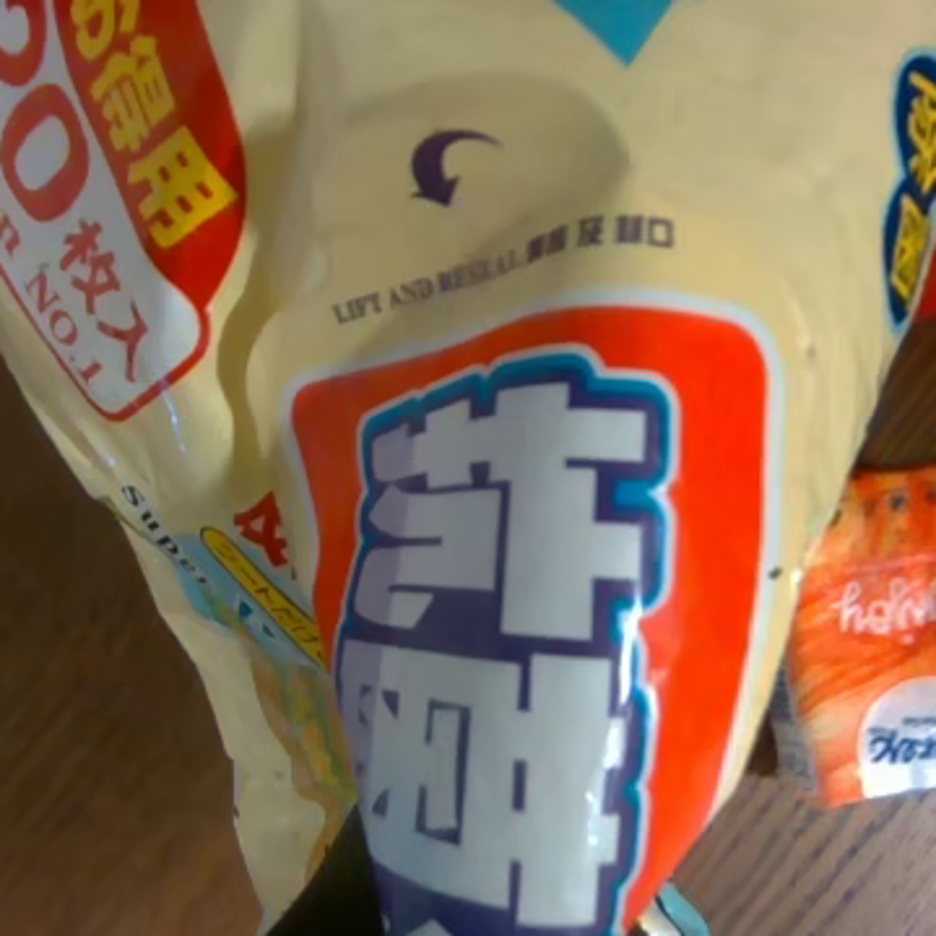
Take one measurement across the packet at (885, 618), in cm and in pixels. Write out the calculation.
Actual size ≈ 7.2 cm
Edge pixels: (861, 474), (914, 789)
Apparent size = √((914 − 861)² + (789 − 474)²) = 319 px
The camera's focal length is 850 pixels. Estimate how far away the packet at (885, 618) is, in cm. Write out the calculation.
Distance from the camera = focal length × actual size ÷ apparent size = 850 × 7.2 ÷ 319 = 19.2 cm
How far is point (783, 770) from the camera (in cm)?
19.9
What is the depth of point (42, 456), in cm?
23.7
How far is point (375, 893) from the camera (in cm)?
6.0
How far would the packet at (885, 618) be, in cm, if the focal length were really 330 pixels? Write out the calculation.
Distance from the camera = focal length × actual size ÷ apparent size = 330 × 7.2 ÷ 319 = 7.4 cm
